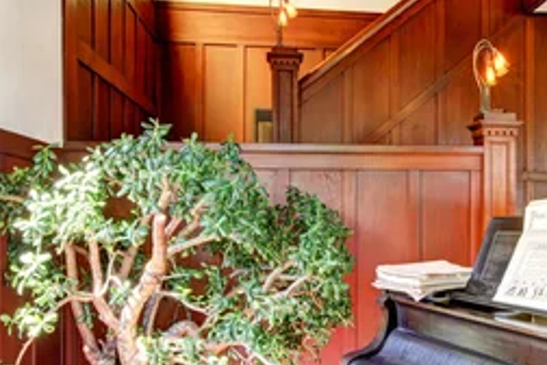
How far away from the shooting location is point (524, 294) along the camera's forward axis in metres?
1.43

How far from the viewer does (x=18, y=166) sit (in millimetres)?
2507

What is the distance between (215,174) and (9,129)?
0.96m

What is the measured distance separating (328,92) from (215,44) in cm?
136

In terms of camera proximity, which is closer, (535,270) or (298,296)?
(535,270)

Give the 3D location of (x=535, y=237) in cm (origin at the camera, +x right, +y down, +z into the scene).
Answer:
(74, 16, 153)

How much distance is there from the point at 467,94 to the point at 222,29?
2.19m

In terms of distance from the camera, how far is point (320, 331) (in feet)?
7.12

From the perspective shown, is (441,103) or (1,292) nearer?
(1,292)

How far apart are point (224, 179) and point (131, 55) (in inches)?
103

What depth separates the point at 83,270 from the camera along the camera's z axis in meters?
2.55

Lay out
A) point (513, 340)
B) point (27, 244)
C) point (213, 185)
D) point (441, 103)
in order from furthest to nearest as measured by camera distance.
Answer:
1. point (441, 103)
2. point (27, 244)
3. point (213, 185)
4. point (513, 340)

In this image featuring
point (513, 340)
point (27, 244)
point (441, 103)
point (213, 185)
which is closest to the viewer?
point (513, 340)

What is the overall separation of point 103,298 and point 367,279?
4.26 feet

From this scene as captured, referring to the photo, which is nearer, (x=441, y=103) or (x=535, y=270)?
(x=535, y=270)

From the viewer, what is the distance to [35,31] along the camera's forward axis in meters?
2.69

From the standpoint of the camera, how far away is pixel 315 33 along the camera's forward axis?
205 inches

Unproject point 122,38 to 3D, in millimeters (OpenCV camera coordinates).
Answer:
(-928, -915, 4044)

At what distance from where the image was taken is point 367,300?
2.91 meters

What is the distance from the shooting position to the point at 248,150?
2.88m

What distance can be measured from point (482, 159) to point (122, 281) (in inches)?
71.4

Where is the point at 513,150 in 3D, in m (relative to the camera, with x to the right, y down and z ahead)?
(1.26, -0.16, 2.86)

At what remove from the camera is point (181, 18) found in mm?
5192
